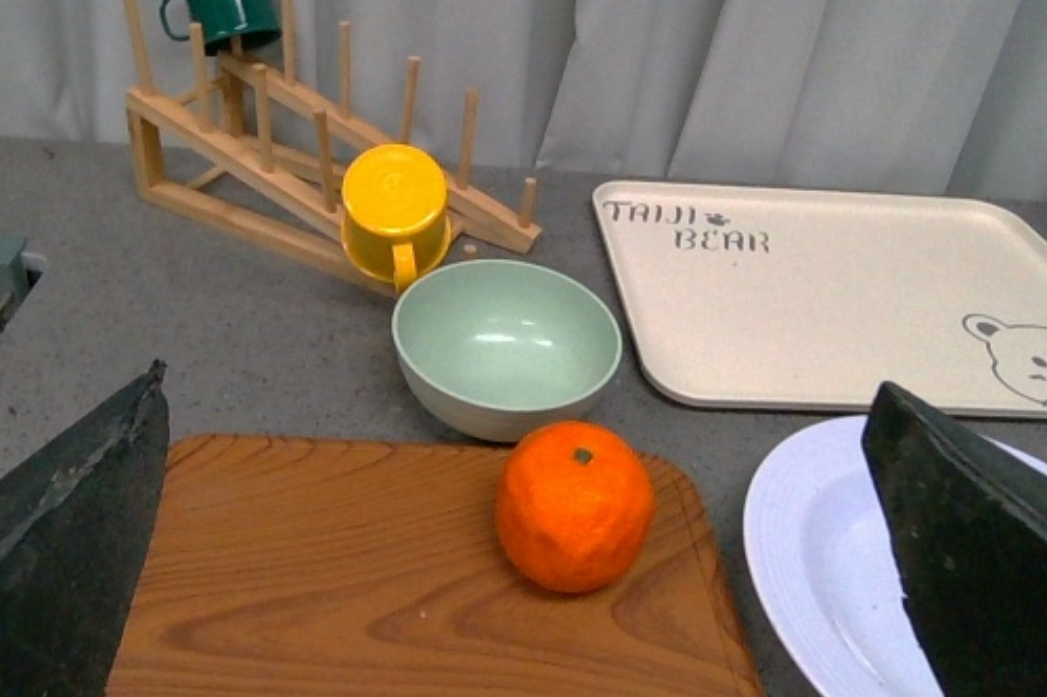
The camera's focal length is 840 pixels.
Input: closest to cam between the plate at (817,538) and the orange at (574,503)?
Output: the orange
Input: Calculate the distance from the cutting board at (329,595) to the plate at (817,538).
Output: 253 millimeters
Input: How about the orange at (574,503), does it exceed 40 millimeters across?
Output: yes
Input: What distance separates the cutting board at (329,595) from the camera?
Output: 398 millimeters
